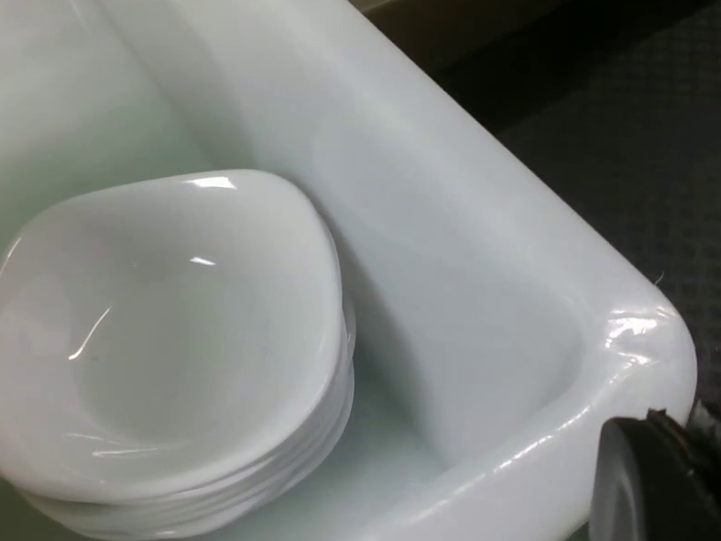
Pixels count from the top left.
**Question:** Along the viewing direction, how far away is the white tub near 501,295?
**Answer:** 22.3 centimeters

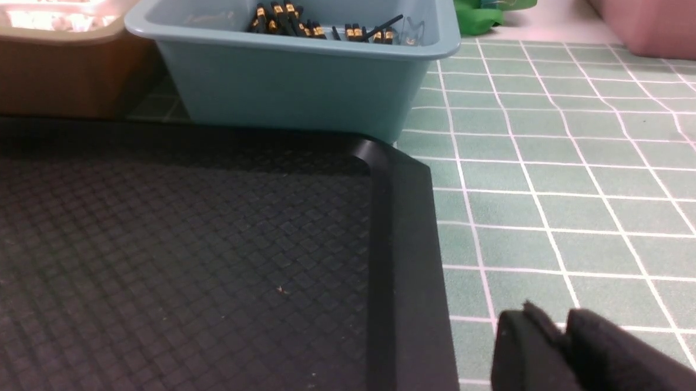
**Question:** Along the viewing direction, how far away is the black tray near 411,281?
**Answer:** 26.0 centimeters

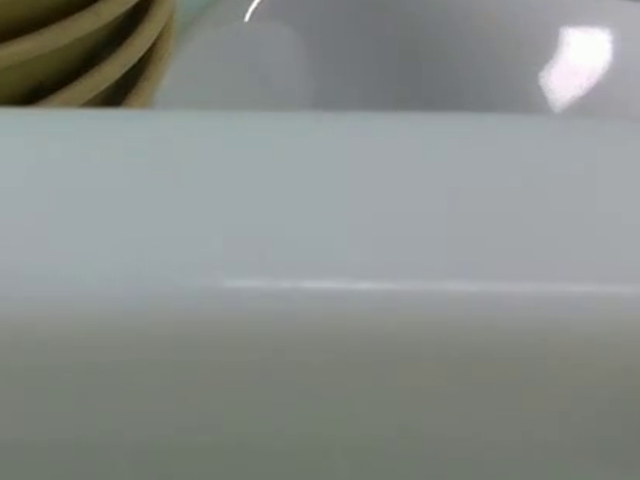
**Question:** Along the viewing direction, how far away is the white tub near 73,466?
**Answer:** 14.4 centimeters

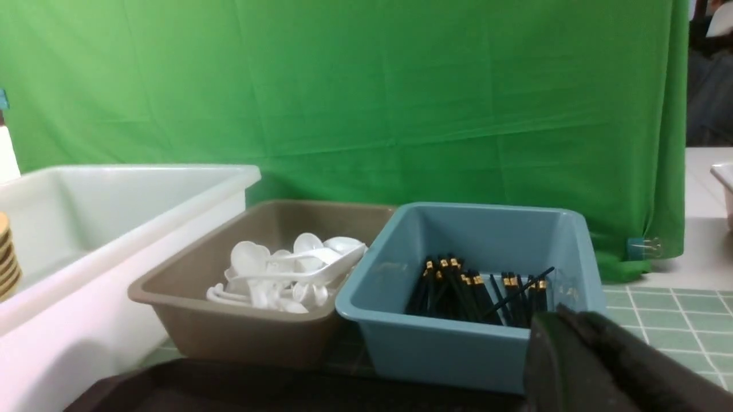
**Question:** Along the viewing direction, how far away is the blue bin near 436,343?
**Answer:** 44.3 centimeters

